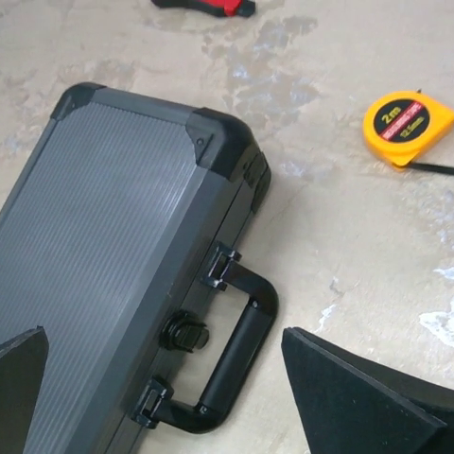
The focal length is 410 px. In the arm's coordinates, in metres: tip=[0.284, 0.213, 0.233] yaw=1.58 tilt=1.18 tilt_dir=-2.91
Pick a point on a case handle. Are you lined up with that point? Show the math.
Case handle: at (198, 418)
Where the gripper would land if lowered vertically: (292, 369)
Gap right in the image ≈ -0.073 m
Gap up in the image ≈ -0.035 m
Image right, in the arm's axes = (cos(yaw), sin(yaw)) = (cos(1.58), sin(1.58)) = (-0.009, 1.000)
Image up, in the arm's axes = (-sin(yaw), cos(yaw)) = (-1.000, -0.009)
Move = gap right × image right + gap up × image up = -0.073 × (-0.009, 1.000) + (-0.035) × (-1.000, -0.009) = (0.036, -0.073) m
Target = tip + move = (0.284, 0.213) + (0.036, -0.073) = (0.320, 0.140) m
Length of the move = √(0.036² + (-0.073)²) = 0.081 m
Lined up (within 0.02 m)? 0.081 ≥ 0.02, so no
